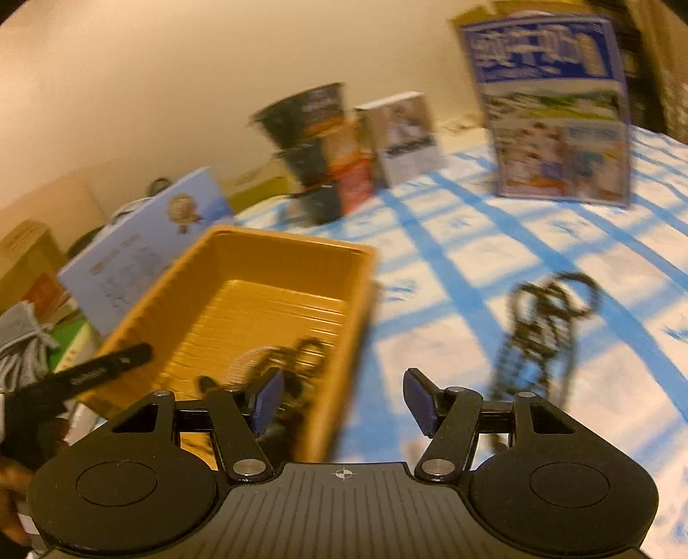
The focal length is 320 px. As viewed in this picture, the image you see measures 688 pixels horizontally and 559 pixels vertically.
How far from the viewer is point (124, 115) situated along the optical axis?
36.39 inches

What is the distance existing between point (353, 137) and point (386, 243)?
0.269m

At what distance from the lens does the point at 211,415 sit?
0.258 ft

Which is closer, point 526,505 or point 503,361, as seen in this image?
point 526,505

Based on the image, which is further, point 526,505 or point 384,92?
point 384,92

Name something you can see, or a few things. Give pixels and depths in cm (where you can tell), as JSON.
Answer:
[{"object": "dark beaded necklace", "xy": [546, 327]}, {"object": "tray", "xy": [267, 297], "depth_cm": 37.9}]

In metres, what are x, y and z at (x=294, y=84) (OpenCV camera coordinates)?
(-0.177, -0.777, 0.976)

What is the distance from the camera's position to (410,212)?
51.0 centimetres

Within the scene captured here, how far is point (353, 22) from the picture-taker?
0.851 metres

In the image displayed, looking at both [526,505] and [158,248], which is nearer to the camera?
[526,505]

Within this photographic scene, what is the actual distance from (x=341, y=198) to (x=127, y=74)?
3.746ft

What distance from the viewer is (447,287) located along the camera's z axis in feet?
1.076

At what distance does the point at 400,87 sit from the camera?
1011mm

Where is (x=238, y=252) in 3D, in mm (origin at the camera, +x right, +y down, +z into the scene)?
(-130, -56, 380)

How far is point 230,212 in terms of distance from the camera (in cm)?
45.9

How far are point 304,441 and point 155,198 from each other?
1.223 ft

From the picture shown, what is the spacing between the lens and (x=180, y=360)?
30.9 centimetres

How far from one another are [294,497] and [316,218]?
0.597 m
